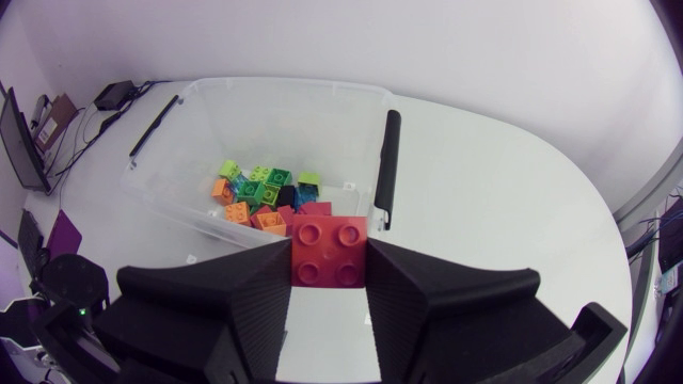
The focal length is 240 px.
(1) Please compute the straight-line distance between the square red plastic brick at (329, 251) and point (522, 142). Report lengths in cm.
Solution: 56.9
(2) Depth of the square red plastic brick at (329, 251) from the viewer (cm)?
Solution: 9.5
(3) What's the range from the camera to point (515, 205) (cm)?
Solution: 34.8
